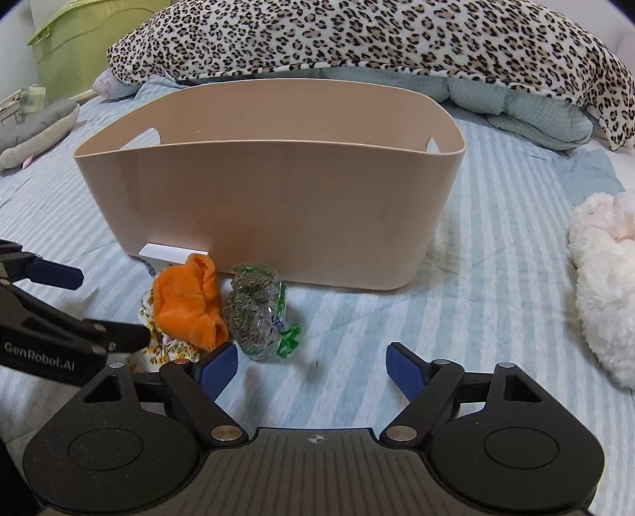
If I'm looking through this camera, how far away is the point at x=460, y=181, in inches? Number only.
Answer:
13.0
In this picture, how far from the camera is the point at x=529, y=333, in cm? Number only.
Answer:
18.8
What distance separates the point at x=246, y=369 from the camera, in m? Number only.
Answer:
0.176
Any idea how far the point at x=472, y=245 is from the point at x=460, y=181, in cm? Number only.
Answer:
12.5
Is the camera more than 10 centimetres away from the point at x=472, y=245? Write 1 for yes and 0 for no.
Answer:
1
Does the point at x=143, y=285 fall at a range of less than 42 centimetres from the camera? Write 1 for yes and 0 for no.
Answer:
1
